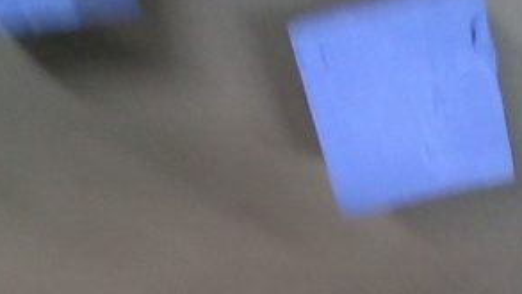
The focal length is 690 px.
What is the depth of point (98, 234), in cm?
30.1
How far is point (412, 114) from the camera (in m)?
0.21
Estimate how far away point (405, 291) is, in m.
0.30
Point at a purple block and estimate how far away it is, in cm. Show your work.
Location: (396, 66)
Edge pixels: (314, 118), (495, 77)
Size in pixels = sqrt((495 - 314)^2 + (118 - 77)^2) = 186 px
Actual size: about 5.7 cm
Distance = focal length * actual size / size in pixels = 690 * 5.7 / 186 = 21.1 cm
